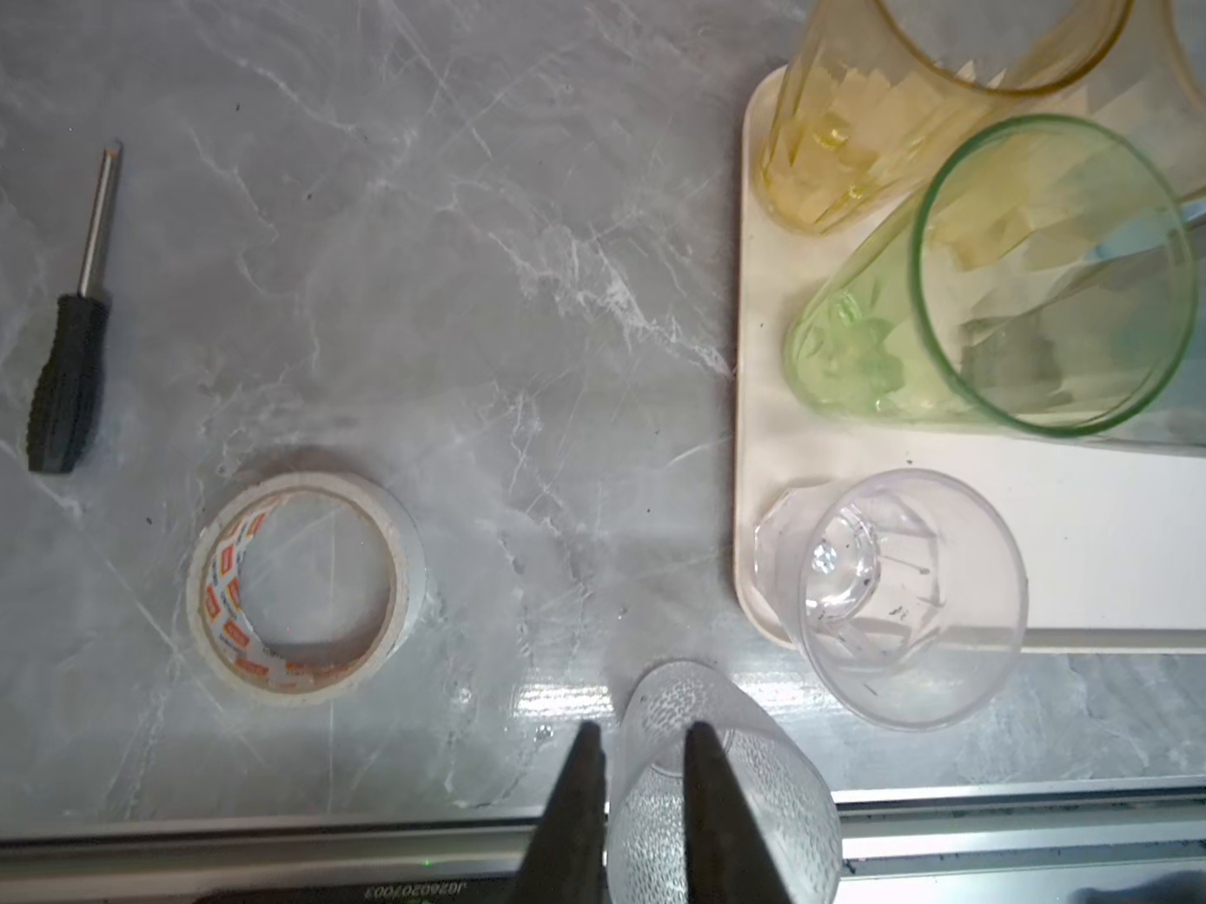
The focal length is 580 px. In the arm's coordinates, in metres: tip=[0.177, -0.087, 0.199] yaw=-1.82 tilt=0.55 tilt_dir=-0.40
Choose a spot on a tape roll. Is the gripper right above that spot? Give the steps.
Tape roll: at (303, 585)
Where the gripper would land: (602, 570)
Error right in the picture: about -0.138 m
Error up in the picture: about -0.005 m
Picture right, in the arm's axes = (cos(yaw), sin(yaw)) = (cos(-1.82), sin(-1.82)) = (-0.247, -0.969)
Picture up, in the arm's axes = (-sin(yaw), cos(yaw)) = (0.969, -0.247)
Move = error right * picture right + error up * picture up = -0.138 * (-0.247, -0.969) + (-0.005) * (0.969, -0.247) = (0.029, 0.135) m
Target = tip + move = (0.177, -0.087) + (0.029, 0.135) = (0.206, 0.048) m
Distance to move = sqrt(0.029^2 + 0.135^2) = 0.138 m
Lined up (within 0.02 m)? 0.138 >= 0.02, so no
